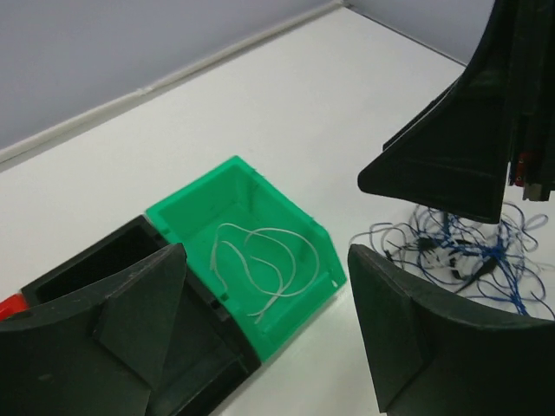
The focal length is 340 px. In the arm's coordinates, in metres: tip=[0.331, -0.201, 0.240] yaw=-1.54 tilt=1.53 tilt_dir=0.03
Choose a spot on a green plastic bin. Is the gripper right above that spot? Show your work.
Green plastic bin: at (231, 194)
Where the gripper would land: (268, 361)
Gap right in the picture ≈ -0.047 m
Gap up in the picture ≈ 0.186 m
Picture right, in the arm's axes = (cos(yaw), sin(yaw)) = (cos(-1.54), sin(-1.54)) = (0.031, -1.000)
Picture up, in the arm's axes = (-sin(yaw), cos(yaw)) = (1.000, 0.031)
Move = gap right × picture right + gap up × picture up = -0.047 × (0.031, -1.000) + 0.186 × (1.000, 0.031) = (0.185, 0.053) m
Target = tip + move = (0.331, -0.201) + (0.185, 0.053) = (0.516, -0.148) m
Length of the move = √(0.185² + 0.053²) = 0.192 m
Lined up (within 0.02 m)? 0.192 ≥ 0.02, so no
